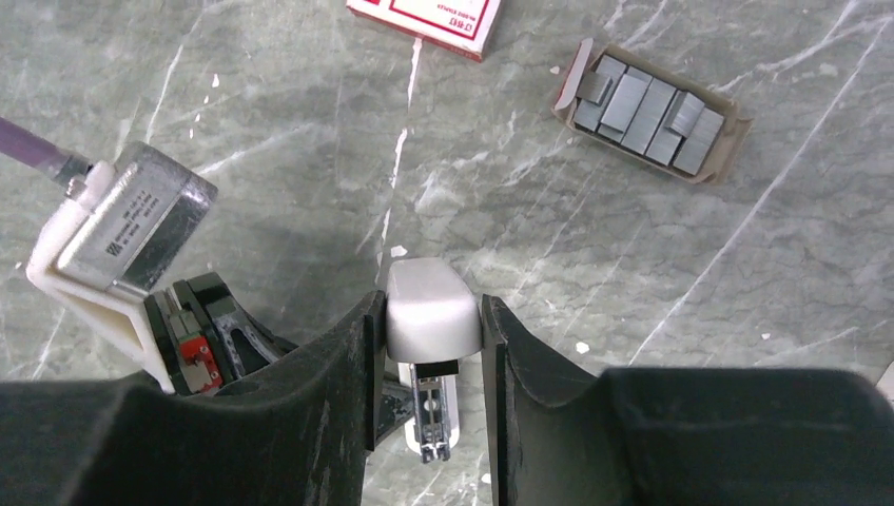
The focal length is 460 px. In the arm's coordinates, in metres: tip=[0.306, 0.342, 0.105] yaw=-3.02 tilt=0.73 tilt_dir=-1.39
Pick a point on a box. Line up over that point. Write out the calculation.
Box: pixel (721, 155)
Going straight down, the gripper lands at: (437, 308)
Gap right in the picture: about 0.132 m
Gap up in the picture: about 0.054 m
Picture right, in the arm's axes = (cos(yaw), sin(yaw)) = (cos(-3.02), sin(-3.02)) = (-0.993, -0.121)
Picture up, in the arm's axes = (-sin(yaw), cos(yaw)) = (0.121, -0.993)
Move = gap right * picture right + gap up * picture up = 0.132 * (-0.993, -0.121) + 0.054 * (0.121, -0.993) = (-0.125, -0.070) m
Target = tip + move = (0.306, 0.342) + (-0.125, -0.070) = (0.181, 0.272) m
Length of the move = sqrt((-0.125)^2 + (-0.070)^2) = 0.143 m
Lined up before the move (within 0.02 m)? 0.143 >= 0.02, so no
